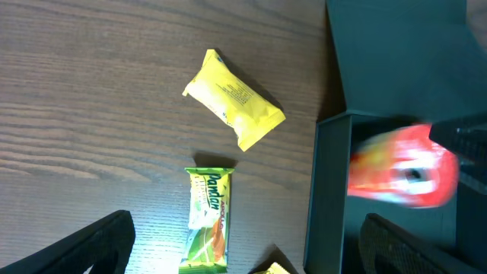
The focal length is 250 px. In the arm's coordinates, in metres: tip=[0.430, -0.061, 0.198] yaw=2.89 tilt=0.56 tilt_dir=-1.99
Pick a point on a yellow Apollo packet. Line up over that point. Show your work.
Yellow Apollo packet: pixel (215, 87)
Where the gripper would land: (227, 182)
Error right in the picture ≈ -0.015 m
Error up in the picture ≈ 0.106 m
Picture right, in the arm's axes = (cos(yaw), sin(yaw)) = (cos(2.89), sin(2.89)) = (-0.969, 0.249)
Picture up, in the arm's axes = (-sin(yaw), cos(yaw)) = (-0.249, -0.969)
Move = error right × picture right + error up × picture up = -0.015 × (-0.969, 0.249) + 0.106 × (-0.249, -0.969) = (-0.012, -0.106) m
Goal = tip + move = (0.430, -0.061) + (-0.012, -0.106) = (0.418, -0.167) m
Distance to move = √((-0.012)² + (-0.106)²) = 0.107 m
Lined up before moving (within 0.02 m)? 0.107 ≥ 0.02, so no
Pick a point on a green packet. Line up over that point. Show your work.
Green packet: pixel (205, 257)
Where the gripper would land: (227, 182)
Error right in the picture ≈ -0.023 m
Error up in the picture ≈ -0.080 m
Picture right, in the arm's axes = (cos(yaw), sin(yaw)) = (cos(2.89), sin(2.89)) = (-0.969, 0.249)
Picture up, in the arm's axes = (-sin(yaw), cos(yaw)) = (-0.249, -0.969)
Move = error right × picture right + error up × picture up = -0.023 × (-0.969, 0.249) + (-0.080) × (-0.249, -0.969) = (0.042, 0.072) m
Goal = tip + move = (0.430, -0.061) + (0.042, 0.072) = (0.472, 0.011) m
Distance to move = √(0.042² + 0.072²) = 0.083 m
Lined up before moving (within 0.02 m)? 0.083 ≥ 0.02, so no
